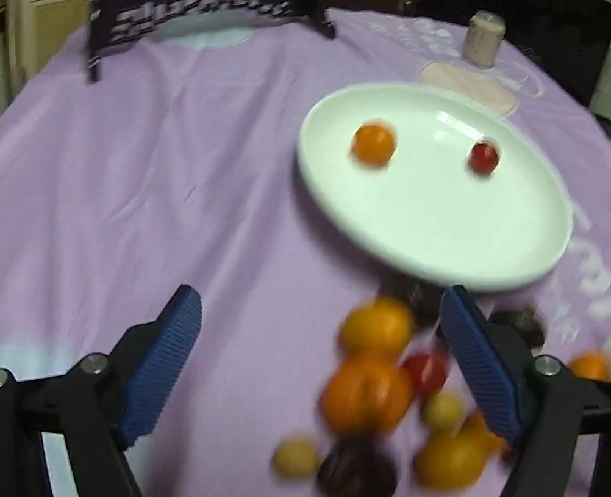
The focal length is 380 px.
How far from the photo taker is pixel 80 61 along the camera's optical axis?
1.387ft

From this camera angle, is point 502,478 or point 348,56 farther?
point 348,56

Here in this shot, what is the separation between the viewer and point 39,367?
176mm

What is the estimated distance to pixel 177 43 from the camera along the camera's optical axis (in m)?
0.476

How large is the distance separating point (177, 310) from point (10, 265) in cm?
21.7

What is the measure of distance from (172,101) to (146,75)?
94 mm

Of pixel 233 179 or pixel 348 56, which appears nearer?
pixel 233 179

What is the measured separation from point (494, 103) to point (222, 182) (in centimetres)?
39.2

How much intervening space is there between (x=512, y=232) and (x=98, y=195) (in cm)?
35.0

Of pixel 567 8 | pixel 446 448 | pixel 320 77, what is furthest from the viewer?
pixel 567 8

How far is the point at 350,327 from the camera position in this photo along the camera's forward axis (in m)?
0.209

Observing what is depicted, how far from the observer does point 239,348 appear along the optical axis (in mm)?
212

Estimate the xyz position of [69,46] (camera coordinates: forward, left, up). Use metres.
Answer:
(0.455, 0.391, 0.307)

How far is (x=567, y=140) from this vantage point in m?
0.410

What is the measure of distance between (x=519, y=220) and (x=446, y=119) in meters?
0.146

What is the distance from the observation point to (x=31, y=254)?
22.6cm

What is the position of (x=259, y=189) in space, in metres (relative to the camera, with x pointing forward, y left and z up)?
(0.287, 0.036, 0.045)

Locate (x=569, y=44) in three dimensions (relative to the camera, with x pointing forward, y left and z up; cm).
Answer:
(107.7, -108.4, 78.3)

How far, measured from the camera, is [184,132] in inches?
12.98

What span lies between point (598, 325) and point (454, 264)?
147 mm

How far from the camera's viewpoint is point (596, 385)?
66mm

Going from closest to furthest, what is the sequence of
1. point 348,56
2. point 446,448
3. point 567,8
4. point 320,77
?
point 446,448 → point 320,77 → point 348,56 → point 567,8

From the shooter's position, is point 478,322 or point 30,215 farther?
point 30,215
